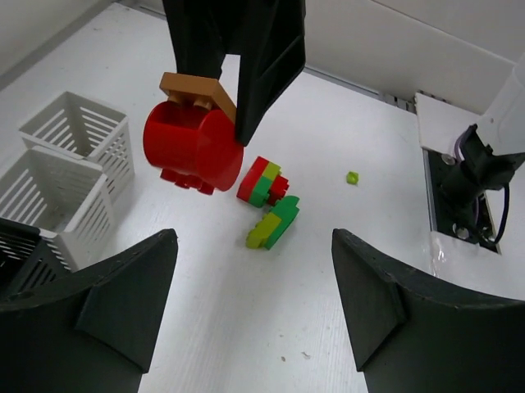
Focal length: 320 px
- If you compare how far the white basket located at x=53, y=192 and the green lego located at x=353, y=178 are from the gripper's fingertips, which one is farther?
= green lego
- Pretend the robot grabs the yellow-green lego located at x=259, y=235 and brings it to the green lego located at x=353, y=178. Does the gripper carry it left or right in the frame?
= right
- Is the gripper's fingertip position short of the yellow-green lego located at x=259, y=235 after moving 11 centimetres forward? Return a boolean.
= True
